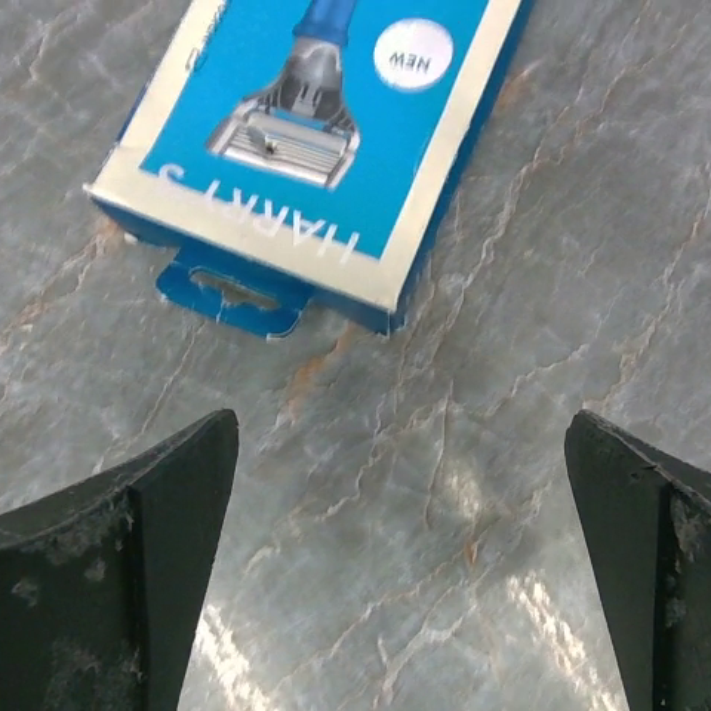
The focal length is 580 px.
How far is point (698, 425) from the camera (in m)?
0.218
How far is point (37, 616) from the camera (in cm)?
7.0
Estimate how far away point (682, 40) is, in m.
0.244
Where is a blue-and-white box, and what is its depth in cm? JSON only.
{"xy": [294, 147], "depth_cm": 19.9}
